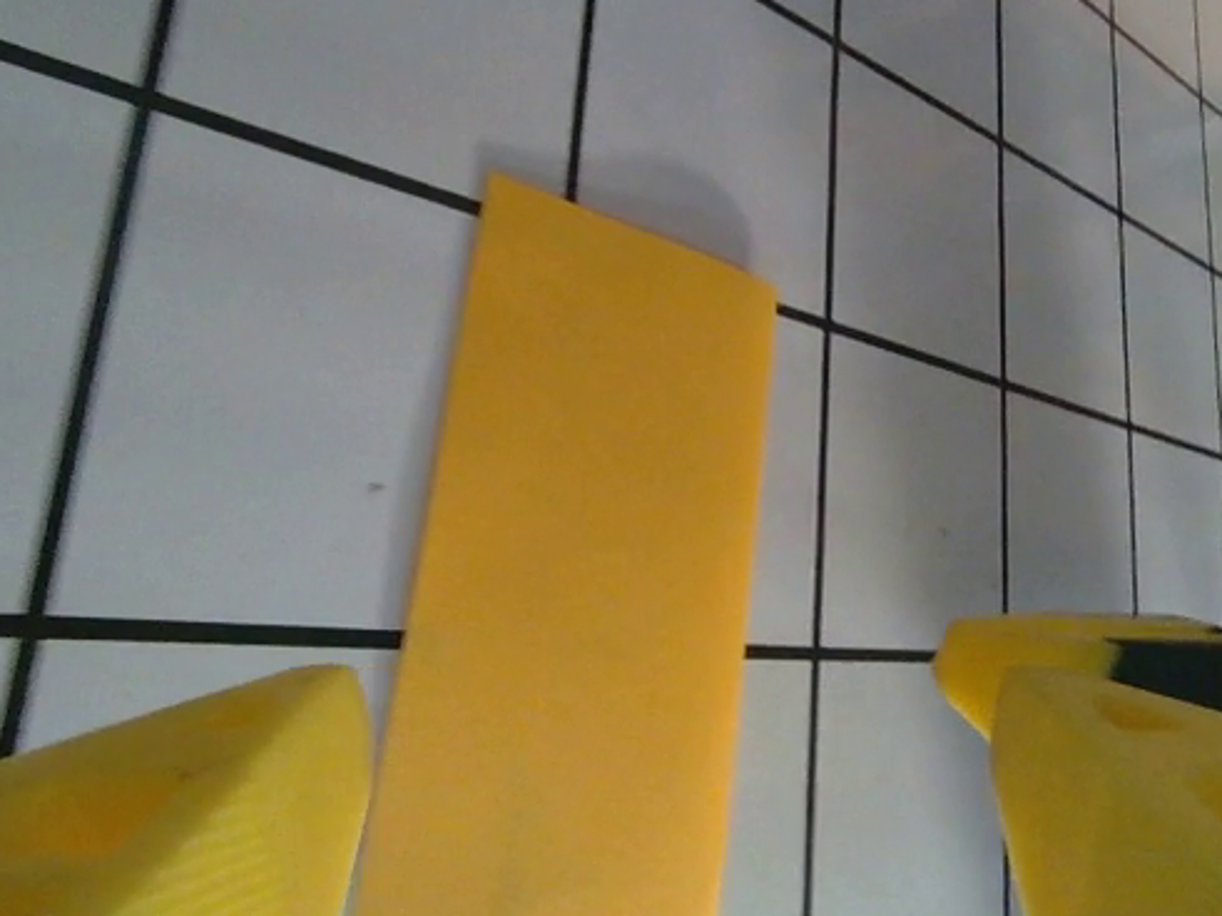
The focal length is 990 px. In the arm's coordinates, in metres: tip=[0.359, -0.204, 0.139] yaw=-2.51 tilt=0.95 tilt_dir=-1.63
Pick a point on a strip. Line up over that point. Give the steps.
Strip: pixel (596, 578)
Spot straight below the gripper: (230, 645)
Error right in the image ≈ 0.086 m
Error up in the image ≈ 0.013 m
Image right, in the arm's axes = (cos(yaw), sin(yaw)) = (cos(-2.51), sin(-2.51)) = (-0.807, -0.590)
Image up, in the arm's axes = (-sin(yaw), cos(yaw)) = (0.590, -0.807)
Move = error right × image right + error up × image up = 0.086 × (-0.807, -0.590) + 0.013 × (0.590, -0.807) = (-0.062, -0.061) m
Target = tip + move = (0.359, -0.204) + (-0.062, -0.061) = (0.297, -0.265) m
Distance to move = √((-0.062)² + (-0.061)²) = 0.087 m
Lined up before moving (within 0.02 m)? 0.087 ≥ 0.02, so no
